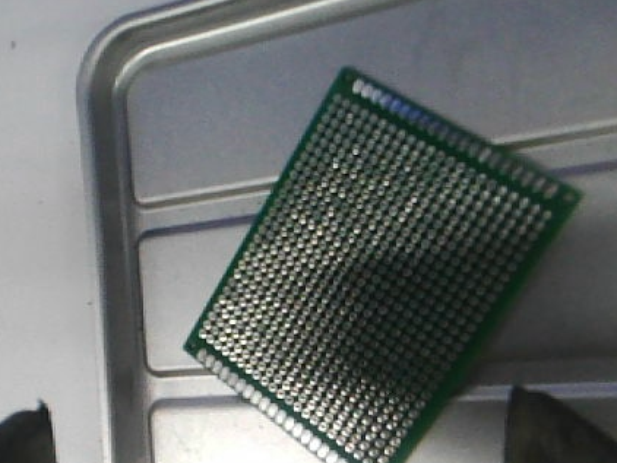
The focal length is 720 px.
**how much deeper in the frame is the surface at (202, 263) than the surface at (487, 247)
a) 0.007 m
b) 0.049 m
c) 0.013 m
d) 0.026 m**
d

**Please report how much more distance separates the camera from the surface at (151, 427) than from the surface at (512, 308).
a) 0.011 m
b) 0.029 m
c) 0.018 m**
b

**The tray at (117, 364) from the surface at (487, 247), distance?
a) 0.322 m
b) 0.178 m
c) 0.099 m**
c

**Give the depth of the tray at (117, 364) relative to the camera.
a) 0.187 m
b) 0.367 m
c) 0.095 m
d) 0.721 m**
a

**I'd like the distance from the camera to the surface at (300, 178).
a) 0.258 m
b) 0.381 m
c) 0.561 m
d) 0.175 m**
d

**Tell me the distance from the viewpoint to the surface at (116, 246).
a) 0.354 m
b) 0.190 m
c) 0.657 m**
b

